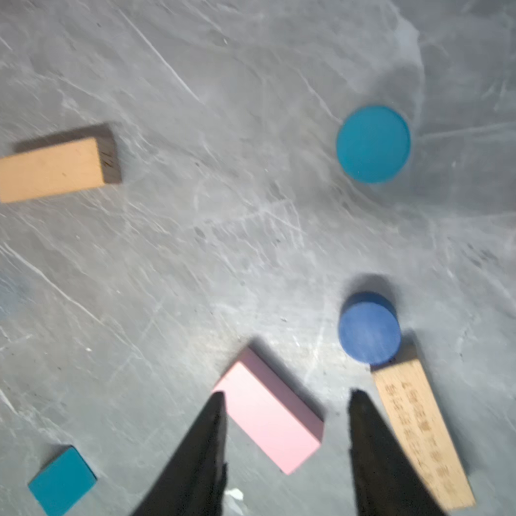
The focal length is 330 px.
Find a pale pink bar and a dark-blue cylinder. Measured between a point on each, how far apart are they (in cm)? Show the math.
Pale pink bar: at (269, 411), depth ~ 17.8 cm
Dark-blue cylinder: at (368, 328), depth ~ 16.0 cm
Difference in the image plane ~ 6.9 cm
Depth difference = 17.8 - 16.0 = 1.8 cm
Total distance = sqrt(difference in the image plane**2 + depth difference**2) = sqrt(6.9**2 + 1.8**2) = 7.1 cm
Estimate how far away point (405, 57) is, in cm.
15.4
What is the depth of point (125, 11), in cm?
18.1
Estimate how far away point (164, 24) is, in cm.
17.7
